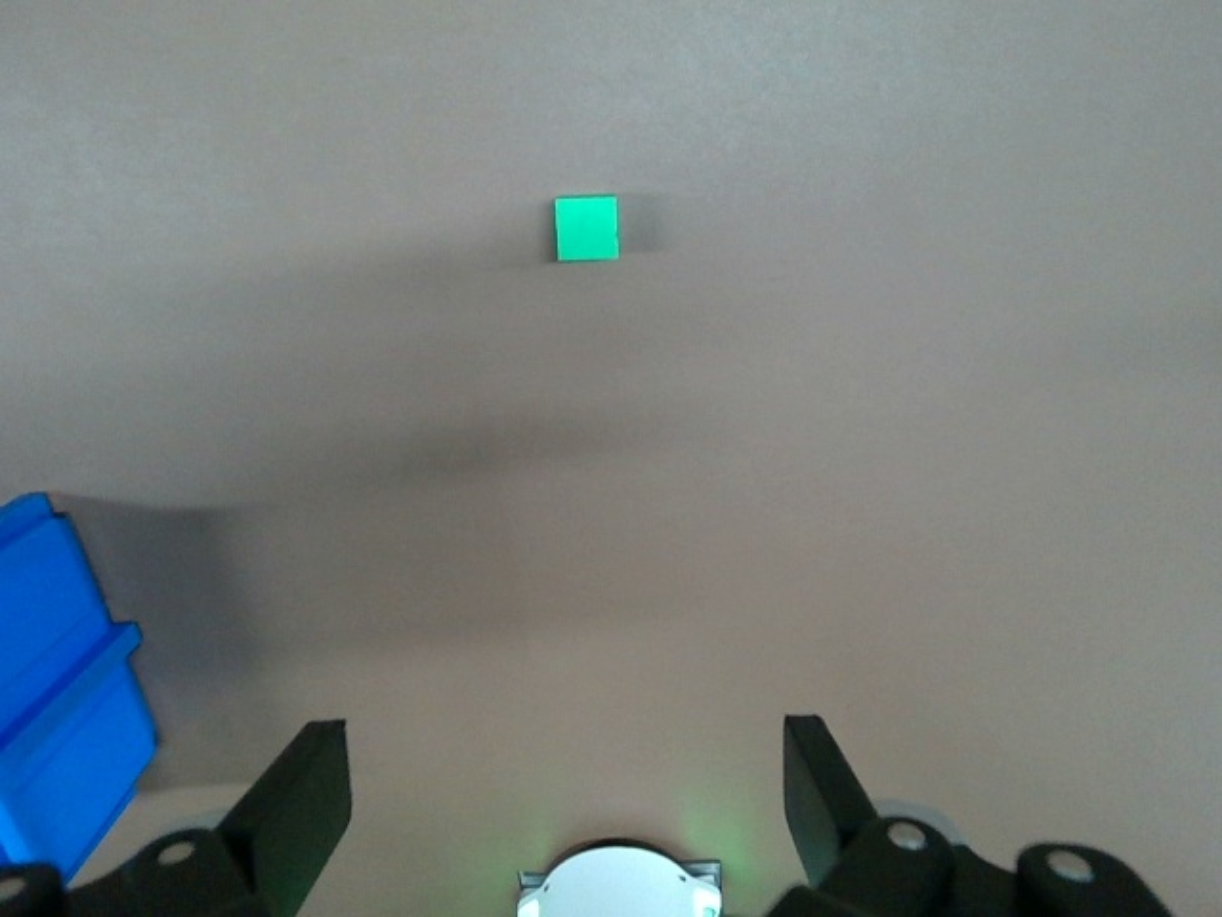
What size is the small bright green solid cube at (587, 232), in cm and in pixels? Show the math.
Physical span ≈ 3.6 cm
Endpoints: (587, 197), (587, 260)
Apparent span = 260 - 197 = 63 px
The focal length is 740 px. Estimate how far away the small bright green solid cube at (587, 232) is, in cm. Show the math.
Depth = focal length · physical span / apparent span = 740 · 3.6 / 63 = 42.3 cm
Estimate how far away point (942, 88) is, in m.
0.424
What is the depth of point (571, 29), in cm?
41.5
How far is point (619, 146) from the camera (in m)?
0.440
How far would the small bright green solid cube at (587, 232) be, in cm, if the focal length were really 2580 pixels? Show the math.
Depth = focal length · physical span / apparent span = 2580 · 3.6 / 63 = 147.4 cm
